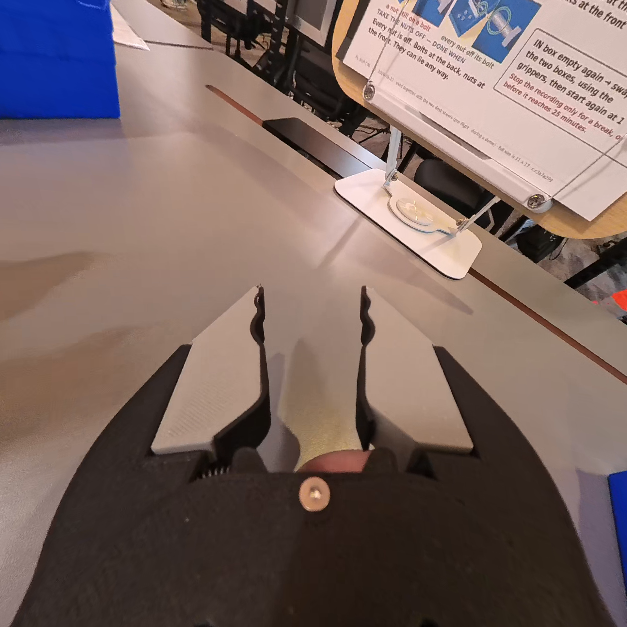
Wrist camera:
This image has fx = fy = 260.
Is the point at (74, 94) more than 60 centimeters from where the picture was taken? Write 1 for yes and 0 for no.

0

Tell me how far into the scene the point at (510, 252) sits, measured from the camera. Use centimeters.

45.9 centimeters.

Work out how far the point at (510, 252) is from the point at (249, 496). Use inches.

22.1 inches.

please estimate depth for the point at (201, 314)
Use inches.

7.8 inches.

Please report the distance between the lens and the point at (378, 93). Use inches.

10.2 inches.

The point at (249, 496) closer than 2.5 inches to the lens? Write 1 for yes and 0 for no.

1

